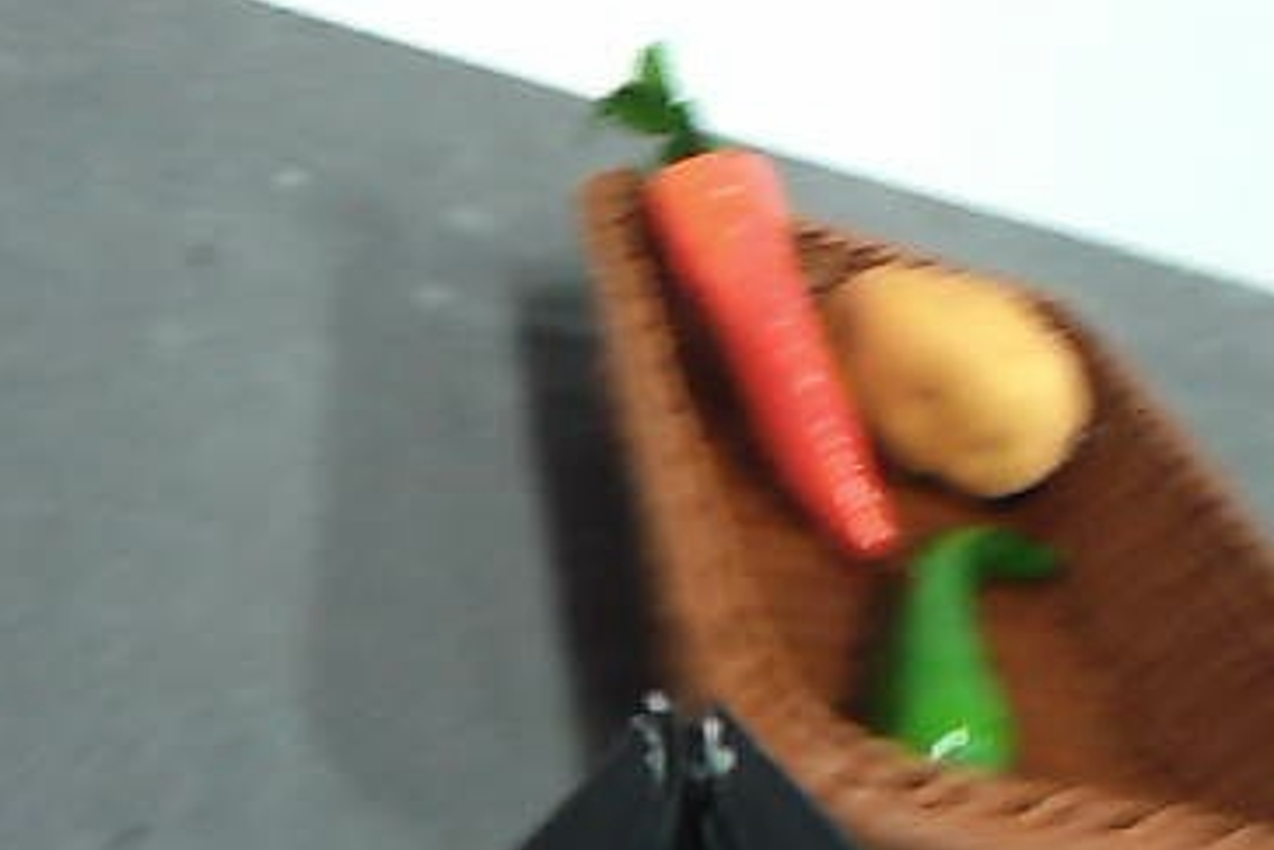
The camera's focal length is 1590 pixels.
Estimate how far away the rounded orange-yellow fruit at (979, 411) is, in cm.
50.1
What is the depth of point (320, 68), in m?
0.68
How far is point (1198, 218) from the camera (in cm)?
90.6
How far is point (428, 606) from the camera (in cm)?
38.1
